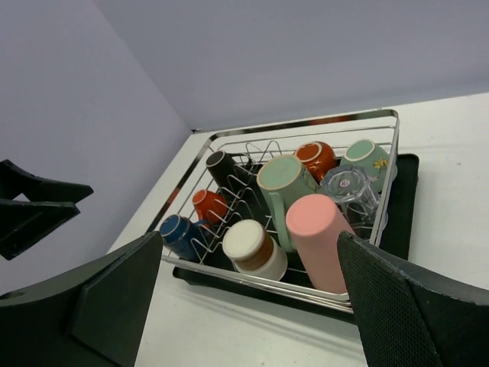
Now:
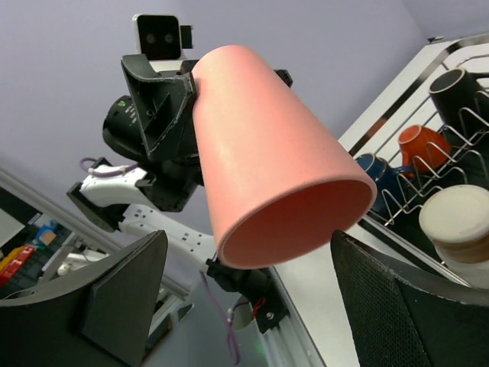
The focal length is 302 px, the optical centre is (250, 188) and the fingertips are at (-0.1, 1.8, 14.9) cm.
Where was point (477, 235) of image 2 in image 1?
[257, 247]
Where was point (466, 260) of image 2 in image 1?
[255, 267]
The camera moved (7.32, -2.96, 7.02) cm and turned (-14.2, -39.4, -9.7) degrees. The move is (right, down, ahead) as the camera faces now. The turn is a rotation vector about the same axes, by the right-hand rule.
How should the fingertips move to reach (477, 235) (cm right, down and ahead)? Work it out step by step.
Same point in image 1: (257, 247)
Lens distortion: small
With the camera's turn undone = (257, 247) rotated by (14.2, 39.4, 9.7) degrees = (499, 197)
Shift in y = 197 − 235 = -38 px
Pixels from centre = 197 − 188 = 9 px
Depth = (focal length × move down − pixels from centre × move ahead) ÷ shift = (302 × (-2.96) − 9 × 7.02) ÷ (-38) = (-893.92 − 63.18) ÷ (-38) = -957.1 ÷ (-38) = 25.2 cm
Right of the camera ≈ 19.2 cm
Down from the camera ≈ 4.0 cm
From the fingertips = (right, down, depth) − fingertips = (19.2, 4.0, 25.2) − (-0.1, 1.8, 14.9) = (19.3, 2.2, 10.3) cm
Between the fingers? no
